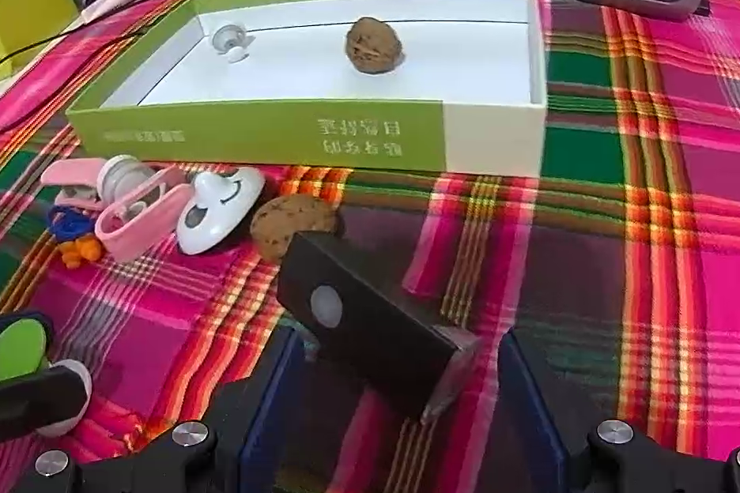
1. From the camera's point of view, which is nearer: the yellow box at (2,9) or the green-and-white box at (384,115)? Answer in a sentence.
Looking at the yellow box at (2,9) and the green-and-white box at (384,115), the camera sits closer to the green-and-white box.
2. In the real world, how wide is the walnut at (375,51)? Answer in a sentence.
The true width of the walnut at (375,51) is 0.028m.
